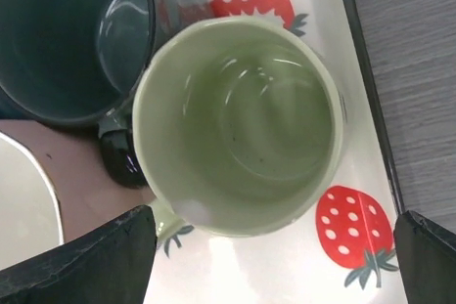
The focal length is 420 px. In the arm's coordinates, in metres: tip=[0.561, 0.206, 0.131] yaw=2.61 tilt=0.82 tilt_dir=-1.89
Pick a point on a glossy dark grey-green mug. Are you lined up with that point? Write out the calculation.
Glossy dark grey-green mug: pixel (81, 3)
Spot straight below the gripper: (279, 216)
Gap right in the image ≈ -0.126 m
Gap up in the image ≈ 0.104 m
Image right, in the arm's axes = (cos(yaw), sin(yaw)) = (cos(2.61), sin(2.61)) = (-0.862, 0.507)
Image up, in the arm's axes = (-sin(yaw), cos(yaw)) = (-0.507, -0.862)
Move = gap right × image right + gap up × image up = -0.126 × (-0.862, 0.507) + 0.104 × (-0.507, -0.862) = (0.056, -0.154) m
Target = tip + move = (0.561, 0.206) + (0.056, -0.154) = (0.617, 0.052) m
Distance to move = √(0.056² + (-0.154)²) = 0.164 m
Lined up (within 0.02 m)? 0.164 ≥ 0.02, so no
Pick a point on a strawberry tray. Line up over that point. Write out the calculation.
Strawberry tray: pixel (283, 298)
Spot straight below the gripper: (279, 216)
Gap right in the image ≈ -0.022 m
Gap up in the image ≈ -0.072 m
Image right, in the arm's axes = (cos(yaw), sin(yaw)) = (cos(2.61), sin(2.61)) = (-0.862, 0.507)
Image up, in the arm's axes = (-sin(yaw), cos(yaw)) = (-0.507, -0.862)
Move = gap right × image right + gap up × image up = -0.022 × (-0.862, 0.507) + (-0.072) × (-0.507, -0.862) = (0.055, 0.051) m
Target = tip + move = (0.561, 0.206) + (0.055, 0.051) = (0.616, 0.257) m
Distance to move = √(0.055² + 0.051²) = 0.075 m
Lined up before the move (within 0.02 m)? 0.075 ≥ 0.02, so no
